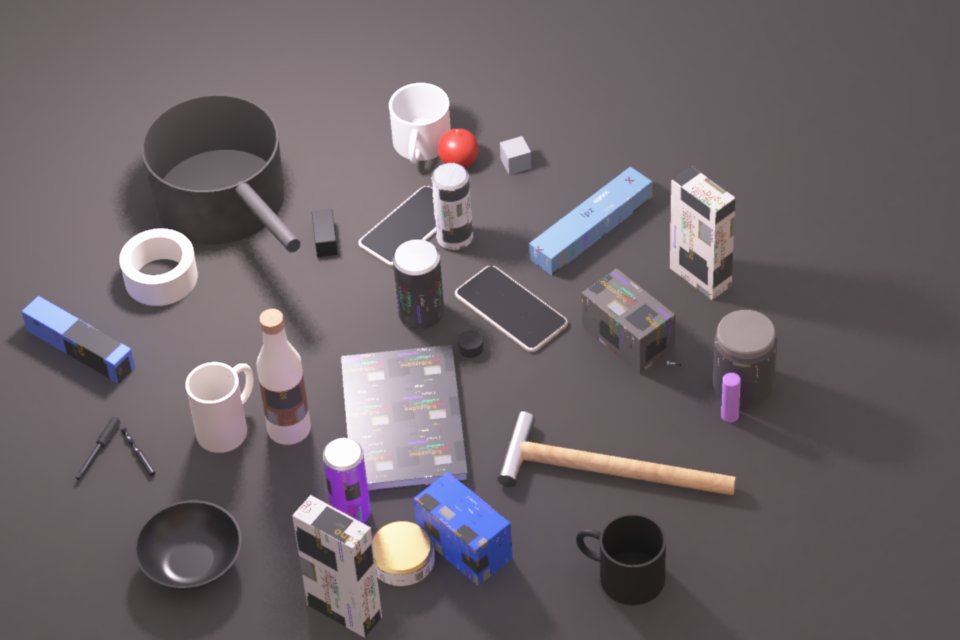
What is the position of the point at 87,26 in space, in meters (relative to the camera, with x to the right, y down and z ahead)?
(-0.624, -0.467, 4.074)

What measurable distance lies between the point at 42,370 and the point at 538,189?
0.774 metres

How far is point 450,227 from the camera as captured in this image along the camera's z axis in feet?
12.081

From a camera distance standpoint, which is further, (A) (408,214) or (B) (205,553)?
(A) (408,214)

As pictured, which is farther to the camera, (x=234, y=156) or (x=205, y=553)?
(x=234, y=156)

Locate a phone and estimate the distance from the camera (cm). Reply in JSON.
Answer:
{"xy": [402, 226], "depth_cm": 374.8}

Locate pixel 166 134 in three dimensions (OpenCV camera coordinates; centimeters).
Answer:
(-46.5, -27.5, 380.2)

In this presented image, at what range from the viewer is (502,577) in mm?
3343

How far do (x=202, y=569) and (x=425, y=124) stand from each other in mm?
800

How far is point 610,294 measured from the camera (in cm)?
355.6

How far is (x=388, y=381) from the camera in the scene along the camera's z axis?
3545mm

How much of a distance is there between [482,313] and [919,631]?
0.782m

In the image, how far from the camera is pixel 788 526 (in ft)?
11.075

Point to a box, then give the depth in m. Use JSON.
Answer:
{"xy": [78, 339], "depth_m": 3.586}

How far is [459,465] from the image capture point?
3.444m

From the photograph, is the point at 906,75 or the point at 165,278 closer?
the point at 165,278

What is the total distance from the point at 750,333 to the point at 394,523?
21.39 inches

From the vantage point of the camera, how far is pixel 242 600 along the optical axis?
3.337 m

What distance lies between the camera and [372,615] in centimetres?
328.0
